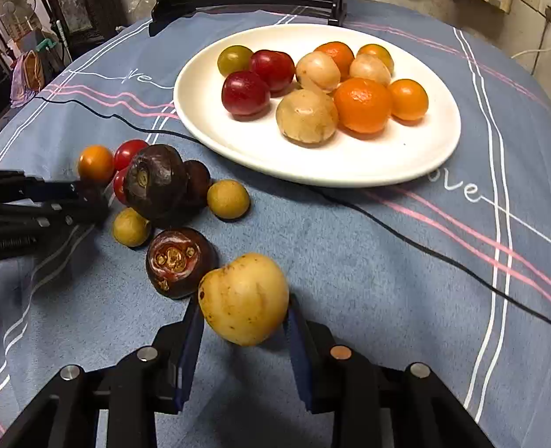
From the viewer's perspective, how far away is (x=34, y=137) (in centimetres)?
25.2

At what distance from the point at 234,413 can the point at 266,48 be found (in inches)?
13.29

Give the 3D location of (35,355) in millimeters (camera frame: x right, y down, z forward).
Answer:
(-170, 96, 119)

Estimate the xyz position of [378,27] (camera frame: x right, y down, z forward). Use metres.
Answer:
(0.176, -0.314, 0.326)

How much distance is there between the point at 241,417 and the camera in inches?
4.42

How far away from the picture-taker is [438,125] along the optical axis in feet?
0.613

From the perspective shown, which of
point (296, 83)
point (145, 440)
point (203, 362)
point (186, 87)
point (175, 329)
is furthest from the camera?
point (296, 83)

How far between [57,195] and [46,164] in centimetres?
10.7

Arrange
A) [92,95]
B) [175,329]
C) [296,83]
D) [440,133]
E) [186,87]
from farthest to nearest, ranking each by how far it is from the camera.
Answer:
[92,95]
[296,83]
[186,87]
[440,133]
[175,329]

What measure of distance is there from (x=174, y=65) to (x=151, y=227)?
9.59 inches

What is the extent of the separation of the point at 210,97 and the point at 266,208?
0.127 meters

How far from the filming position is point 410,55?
0.230 m

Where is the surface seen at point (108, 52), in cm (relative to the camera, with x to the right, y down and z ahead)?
(-29.7, -32.6, 35.5)

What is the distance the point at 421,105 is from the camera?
0.186 m

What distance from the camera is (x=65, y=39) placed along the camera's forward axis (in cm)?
105.7

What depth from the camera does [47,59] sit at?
1.075 m

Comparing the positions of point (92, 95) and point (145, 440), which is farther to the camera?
point (92, 95)

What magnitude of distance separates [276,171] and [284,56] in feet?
0.425

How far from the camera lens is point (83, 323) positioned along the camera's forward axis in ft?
0.451

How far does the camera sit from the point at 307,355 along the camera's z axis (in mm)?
79

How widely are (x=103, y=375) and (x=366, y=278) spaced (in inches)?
5.38

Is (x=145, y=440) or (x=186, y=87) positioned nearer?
(x=145, y=440)

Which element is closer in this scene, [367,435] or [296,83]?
[367,435]
